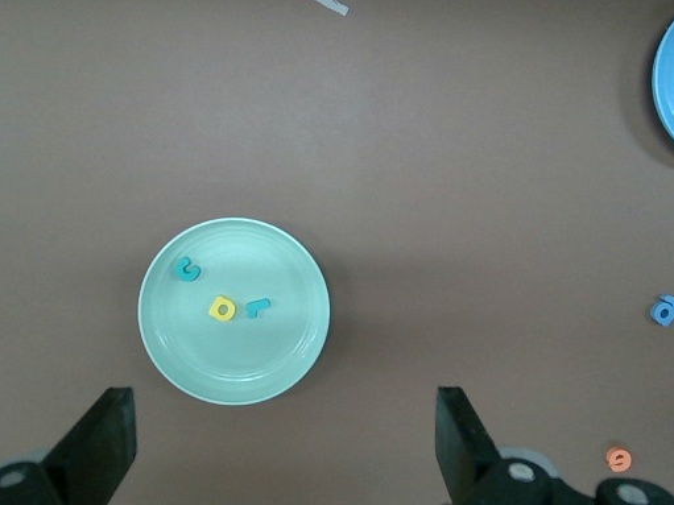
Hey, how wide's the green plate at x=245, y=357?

around 19.8 cm

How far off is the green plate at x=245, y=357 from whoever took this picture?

around 55.4 cm

